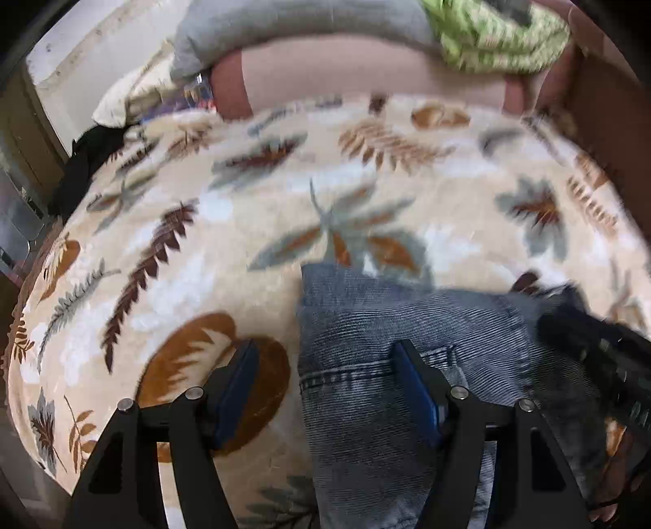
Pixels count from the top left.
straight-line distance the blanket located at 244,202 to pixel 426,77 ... 49.0cm
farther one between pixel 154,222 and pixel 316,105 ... Pixel 316,105
